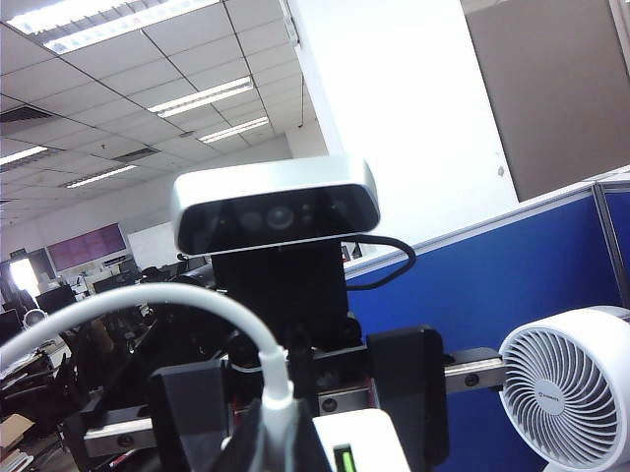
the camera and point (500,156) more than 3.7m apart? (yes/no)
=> No.
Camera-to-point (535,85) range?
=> 1.98m.
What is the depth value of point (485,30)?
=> 2.02m.
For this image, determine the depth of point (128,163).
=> 6.23m.
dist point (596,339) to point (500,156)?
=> 1.65m.
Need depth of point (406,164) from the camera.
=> 2.03m.
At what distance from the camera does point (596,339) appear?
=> 0.53m.
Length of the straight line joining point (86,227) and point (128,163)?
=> 1.04m.
